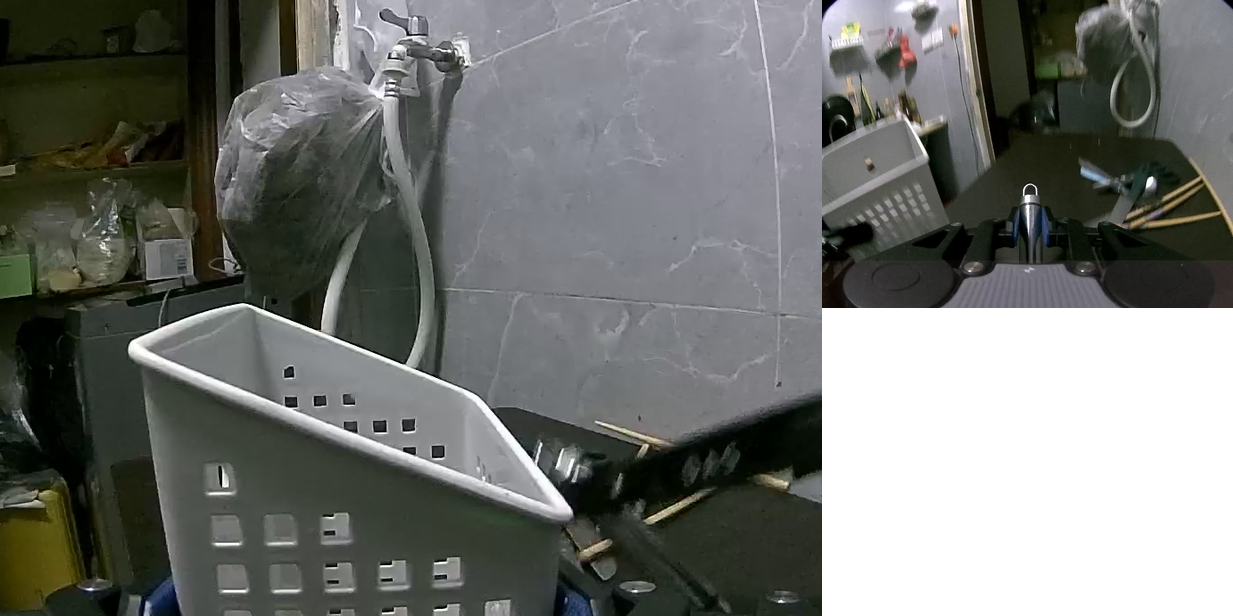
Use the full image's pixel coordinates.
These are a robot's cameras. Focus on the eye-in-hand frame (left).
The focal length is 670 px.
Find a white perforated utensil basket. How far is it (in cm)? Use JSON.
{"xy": [352, 522], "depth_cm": 10.7}
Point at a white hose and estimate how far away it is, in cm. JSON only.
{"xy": [425, 280], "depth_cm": 90.3}
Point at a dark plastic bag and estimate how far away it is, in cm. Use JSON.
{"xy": [304, 193], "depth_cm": 76.1}
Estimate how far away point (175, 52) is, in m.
1.88
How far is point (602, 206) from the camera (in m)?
0.64
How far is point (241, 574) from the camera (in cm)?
11.2
